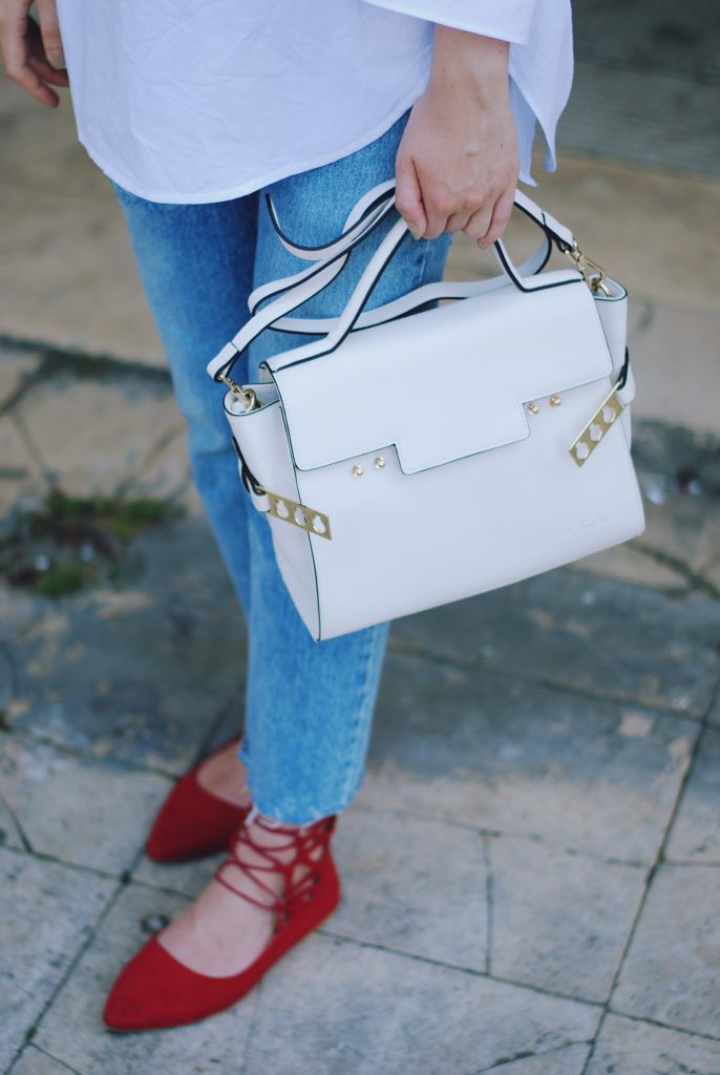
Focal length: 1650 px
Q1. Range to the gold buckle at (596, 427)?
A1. About 43.4 inches from the camera.

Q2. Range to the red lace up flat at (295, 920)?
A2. About 51.1 inches from the camera.

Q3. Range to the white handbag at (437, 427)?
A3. About 41.9 inches from the camera.

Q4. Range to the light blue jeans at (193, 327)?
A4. About 47.4 inches from the camera.

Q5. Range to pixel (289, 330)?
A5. About 42.7 inches from the camera.

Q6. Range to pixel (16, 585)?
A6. About 65.5 inches from the camera.

